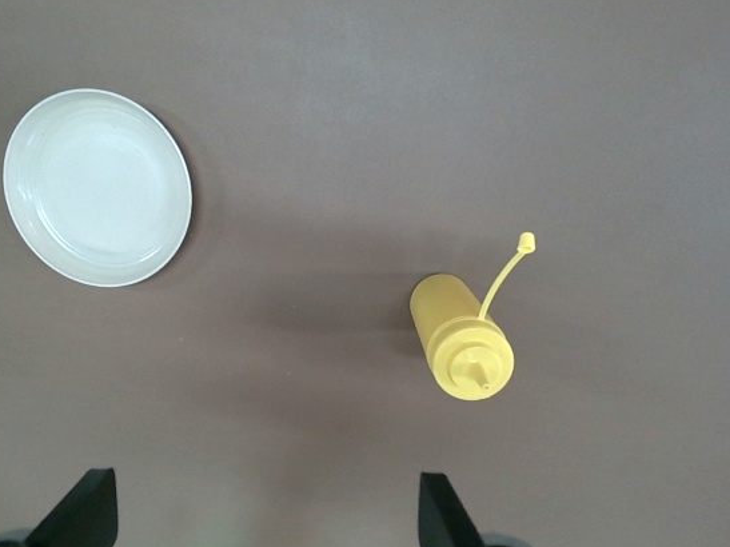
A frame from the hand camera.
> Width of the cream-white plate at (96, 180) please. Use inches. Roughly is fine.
8in
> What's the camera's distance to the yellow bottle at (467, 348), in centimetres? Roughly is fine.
39cm
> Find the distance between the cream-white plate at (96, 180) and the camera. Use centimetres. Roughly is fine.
54cm
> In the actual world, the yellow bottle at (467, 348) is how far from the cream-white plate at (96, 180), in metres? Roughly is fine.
0.41m
